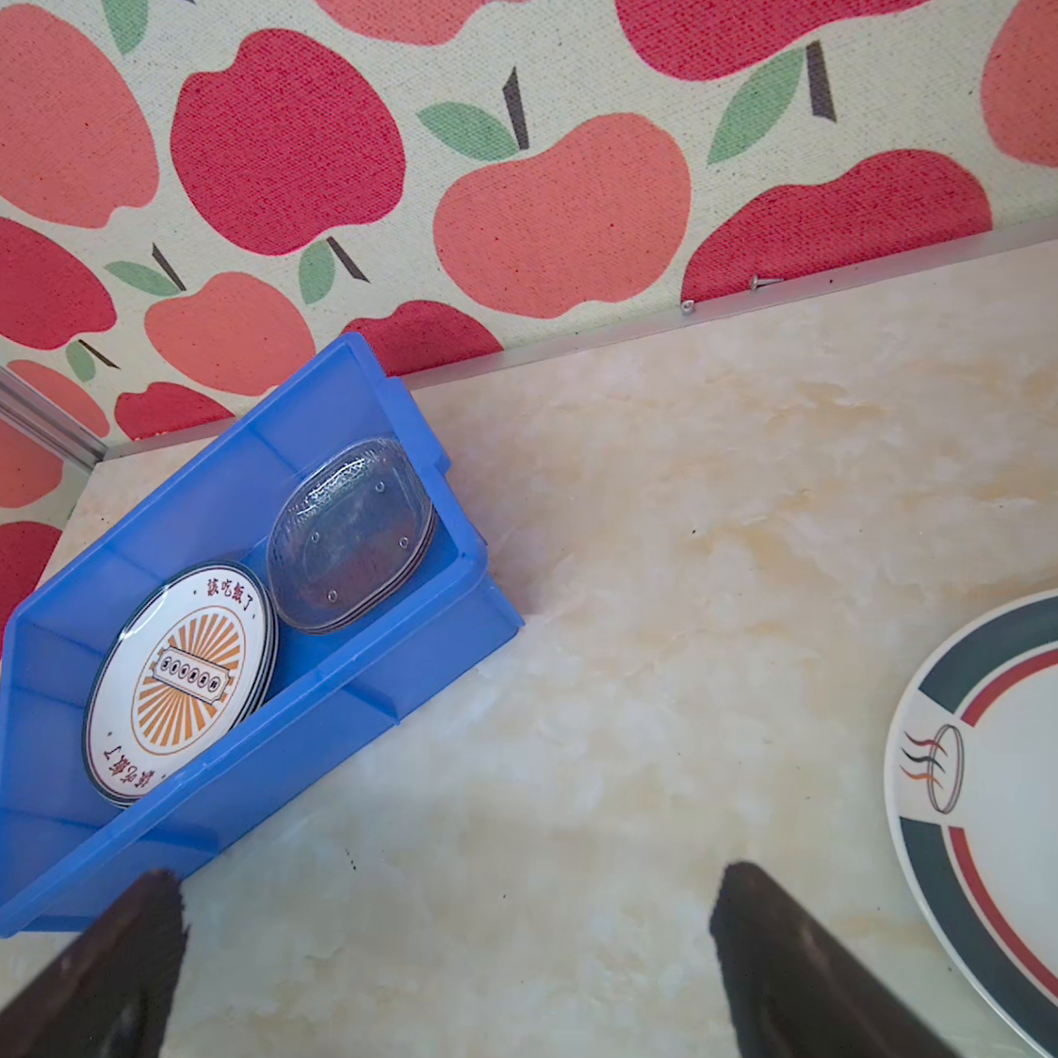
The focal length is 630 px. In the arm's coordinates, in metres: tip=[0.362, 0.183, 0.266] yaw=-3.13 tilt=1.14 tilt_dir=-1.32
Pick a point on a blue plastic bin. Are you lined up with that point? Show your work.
Blue plastic bin: at (428, 638)
Where the gripper would land if lowered straight down: (706, 974)
Offset right in the image ~ -0.106 m
Offset up in the image ~ 0.151 m
Image right, in the arm's axes = (cos(yaw), sin(yaw)) = (cos(-3.13), sin(-3.13)) = (-1.000, -0.012)
Image up, in the arm's axes = (-sin(yaw), cos(yaw)) = (0.012, -1.000)
Move = offset right * image right + offset up * image up = -0.106 * (-1.000, -0.012) + 0.151 * (0.012, -1.000) = (0.108, -0.150) m
Target = tip + move = (0.362, 0.183) + (0.108, -0.150) = (0.470, 0.033) m
Distance to move = sqrt(0.108**2 + (-0.150)**2) = 0.185 m
Lined up (within 0.02 m)? 0.185 >= 0.02, so no
